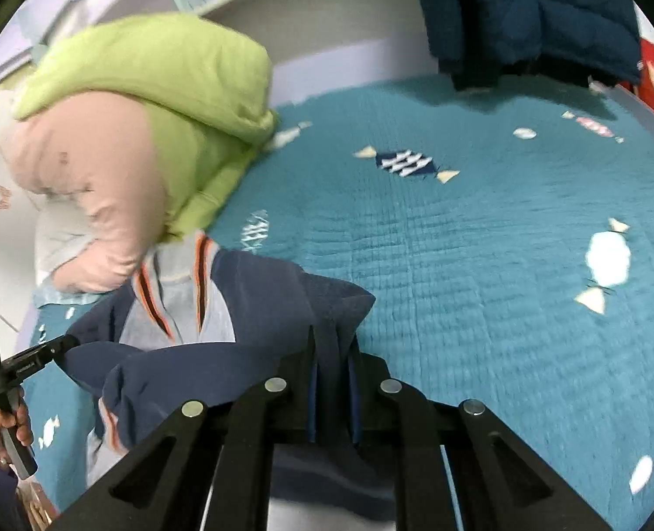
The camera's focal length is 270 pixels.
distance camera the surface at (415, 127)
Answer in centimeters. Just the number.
45.5

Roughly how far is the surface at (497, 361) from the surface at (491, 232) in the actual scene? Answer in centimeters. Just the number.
15.4

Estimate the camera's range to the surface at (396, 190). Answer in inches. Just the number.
14.2

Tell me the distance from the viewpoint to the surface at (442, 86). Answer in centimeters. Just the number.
56.0

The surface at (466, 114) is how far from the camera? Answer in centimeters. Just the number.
44.6

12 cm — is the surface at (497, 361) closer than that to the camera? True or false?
false

